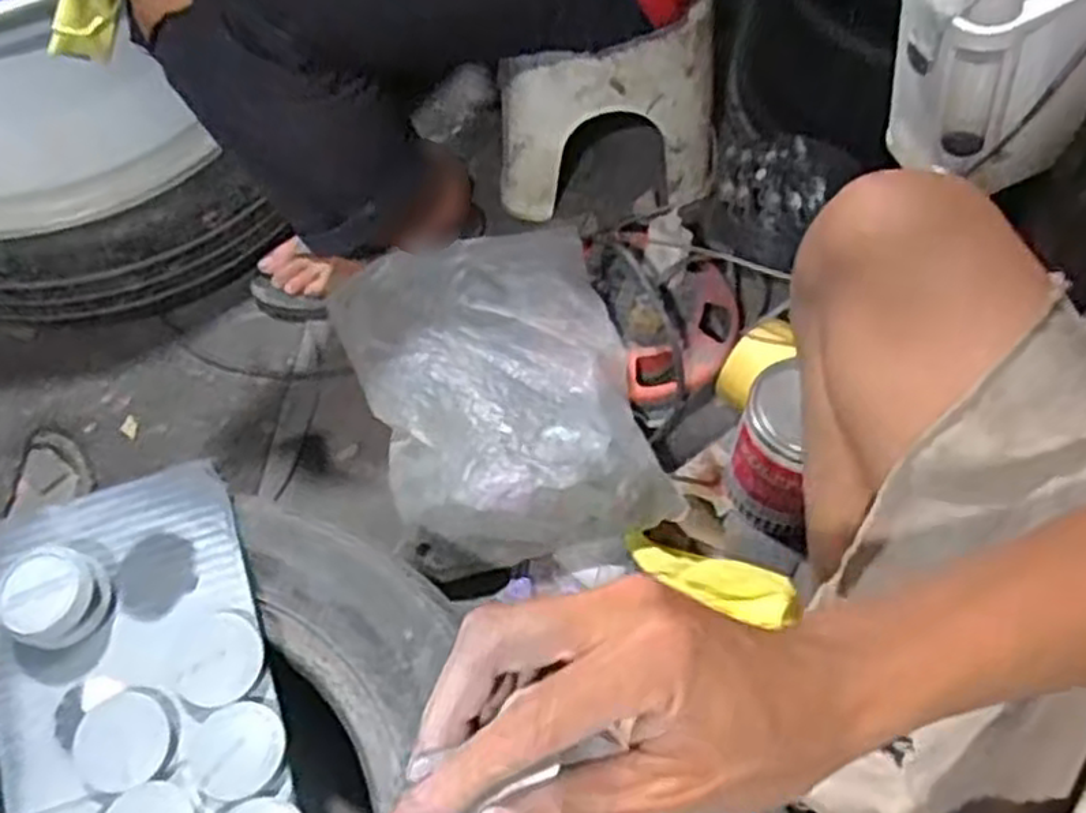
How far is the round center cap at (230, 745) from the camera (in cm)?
56.6
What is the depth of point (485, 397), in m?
0.745
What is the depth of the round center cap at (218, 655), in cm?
58.8
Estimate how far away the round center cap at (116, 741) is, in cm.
57.1
